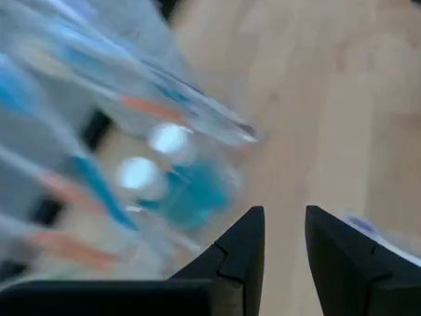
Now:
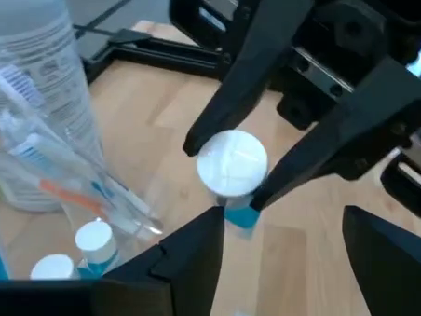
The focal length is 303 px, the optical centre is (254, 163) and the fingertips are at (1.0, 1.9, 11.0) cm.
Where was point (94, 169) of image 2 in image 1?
[153, 70]
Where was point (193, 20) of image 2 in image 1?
out of view
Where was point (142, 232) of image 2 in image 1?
[234, 140]
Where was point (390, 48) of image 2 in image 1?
out of view
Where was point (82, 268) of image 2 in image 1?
[168, 173]
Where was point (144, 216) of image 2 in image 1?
[231, 122]
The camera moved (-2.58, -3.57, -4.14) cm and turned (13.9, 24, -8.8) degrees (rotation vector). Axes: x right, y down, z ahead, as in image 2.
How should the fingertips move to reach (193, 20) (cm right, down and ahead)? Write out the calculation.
In image 1: out of view, so can't triangulate
Depth by eye ≈ 16.7 cm
Right of the camera = (x − centre x) × depth ÷ focal length = (193 − 254) × 16.7 ÷ 303 = -3.4 cm
Down from the camera = (y − centre y) × depth ÷ focal length = (20 − 163) × 16.7 ÷ 303 = -7.9 cm
Offset = (right, down, depth) − fingertips = (-3.4, -7.9, 16.7) − (1.0, 1.9, 11.0) = (-4.4, -9.8, 5.7) cm
Would closing now pinch that exact spot? no
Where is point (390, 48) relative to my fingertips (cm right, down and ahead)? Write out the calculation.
In image 1: out of view, so can't triangulate
Depth by eye ≈ 13.5 cm
Right of the camera = (x − centre x) × depth ÷ focal length = (390 − 254) × 13.5 ÷ 303 = 6.1 cm
Down from the camera = (y − centre y) × depth ÷ focal length = (48 − 163) × 13.5 ÷ 303 = -5.1 cm
Offset = (right, down, depth) − fingertips = (6.1, -5.1, 13.5) − (1.0, 1.9, 11.0) = (5.1, -7.0, 2.5) cm
Would closing now pinch that exact spot? no
